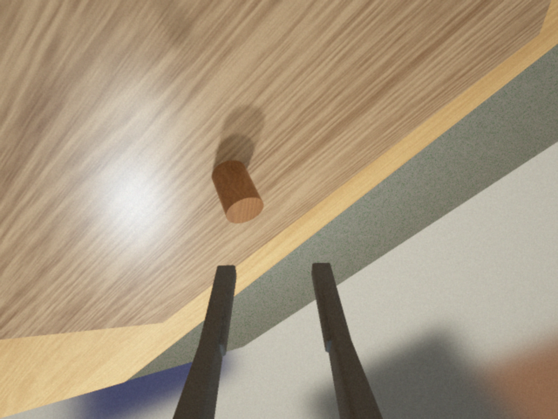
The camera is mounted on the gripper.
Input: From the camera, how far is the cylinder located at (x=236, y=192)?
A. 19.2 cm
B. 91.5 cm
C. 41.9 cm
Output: A.
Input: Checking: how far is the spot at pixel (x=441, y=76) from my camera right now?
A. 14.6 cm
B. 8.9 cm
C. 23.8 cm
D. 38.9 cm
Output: C.
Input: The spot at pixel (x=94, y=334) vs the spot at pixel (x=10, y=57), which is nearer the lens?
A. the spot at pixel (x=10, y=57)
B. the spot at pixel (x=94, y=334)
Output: A.
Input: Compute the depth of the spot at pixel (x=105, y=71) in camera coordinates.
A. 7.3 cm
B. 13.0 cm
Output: B.
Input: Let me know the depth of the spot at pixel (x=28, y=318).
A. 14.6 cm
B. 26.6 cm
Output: B.
